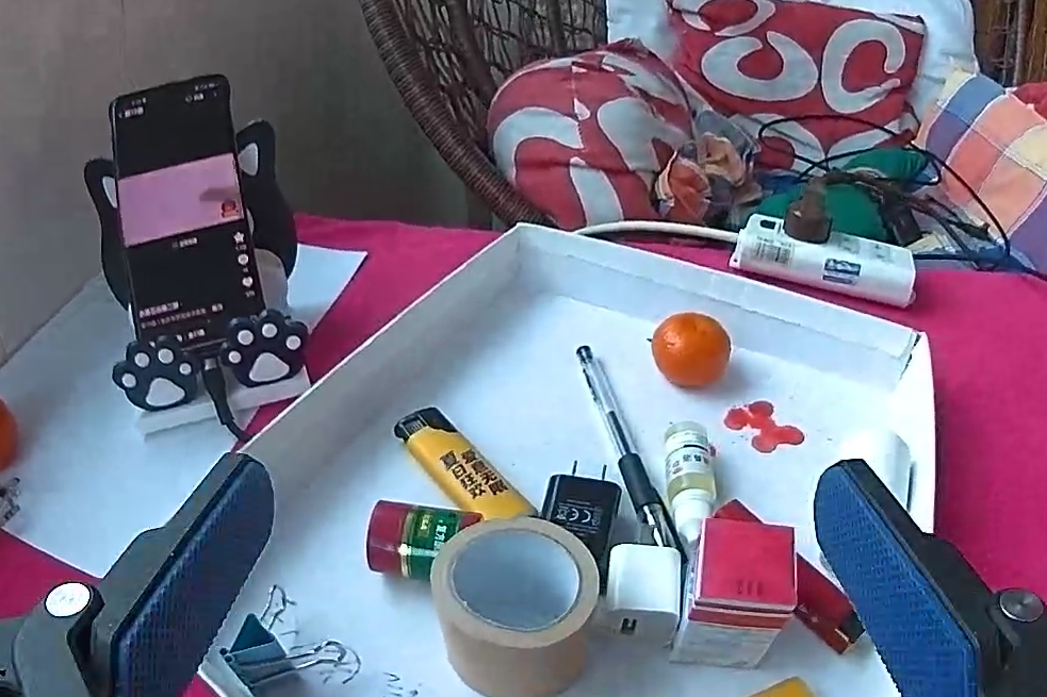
If the small orange mandarin seen at (689, 348) and the steel binder clip were towed in a line straight toward the camera, would the steel binder clip be in front?
=> yes
If a tracker's offset is estimated x minus true x (rightward positive), and it put the estimate on the brown tape roll when the truth was the steel binder clip, is the offset negative or positive?
=> positive
Should someone behind the camera, looking the same way, grab the steel binder clip with their right or left hand to avoid reaching across their body?
=> left
In the image, which direction should the brown tape roll be nudged to increase its distance from the small orange mandarin seen at (689, 348), right or left?
=> left
Taking the top-left corner as the origin, which would have the minimum y pixel coordinate, the small orange mandarin seen at (689, 348) or the steel binder clip?
=> the small orange mandarin
In a y-up frame laid over the photo, is the y component of the offset vector from the brown tape roll toward the small orange mandarin seen at (689, 348) positive or negative?
=> positive
